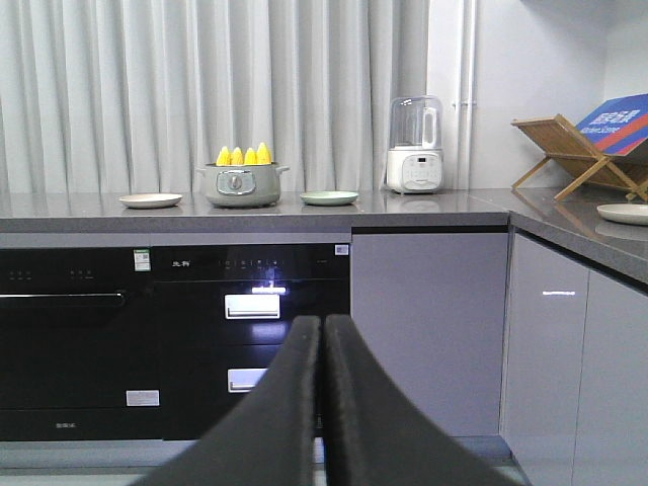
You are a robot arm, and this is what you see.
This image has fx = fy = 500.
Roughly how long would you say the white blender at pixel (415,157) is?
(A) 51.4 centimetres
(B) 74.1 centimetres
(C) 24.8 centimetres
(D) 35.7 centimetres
(D) 35.7 centimetres
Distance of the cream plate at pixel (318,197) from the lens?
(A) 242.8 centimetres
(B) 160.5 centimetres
(B) 160.5 centimetres
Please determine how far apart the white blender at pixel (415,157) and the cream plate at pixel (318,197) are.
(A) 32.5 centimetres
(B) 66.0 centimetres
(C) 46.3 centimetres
(C) 46.3 centimetres
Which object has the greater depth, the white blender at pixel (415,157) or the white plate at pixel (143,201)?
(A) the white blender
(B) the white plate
(A) the white blender
